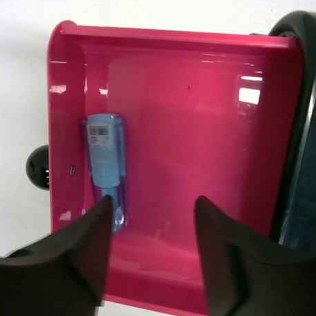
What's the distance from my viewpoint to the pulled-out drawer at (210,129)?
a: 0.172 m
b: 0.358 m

a: 0.172 m

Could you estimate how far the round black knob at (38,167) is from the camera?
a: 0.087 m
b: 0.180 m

b: 0.180 m

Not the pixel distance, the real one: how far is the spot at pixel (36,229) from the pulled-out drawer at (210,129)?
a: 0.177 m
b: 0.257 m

b: 0.257 m

